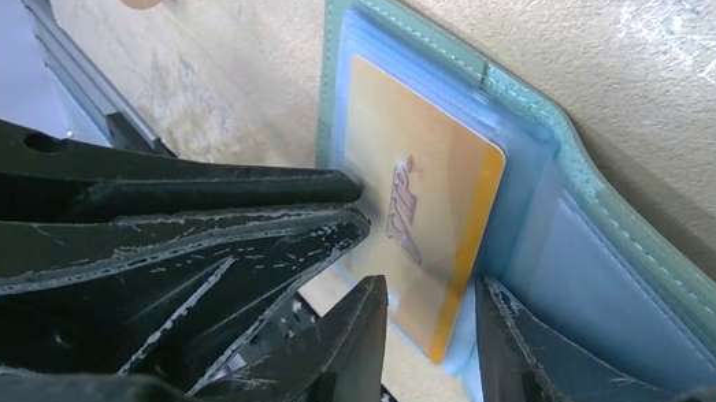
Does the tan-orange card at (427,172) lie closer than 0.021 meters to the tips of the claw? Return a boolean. false
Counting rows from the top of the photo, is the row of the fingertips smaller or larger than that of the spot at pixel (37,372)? smaller
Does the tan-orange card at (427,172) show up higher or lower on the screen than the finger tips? higher
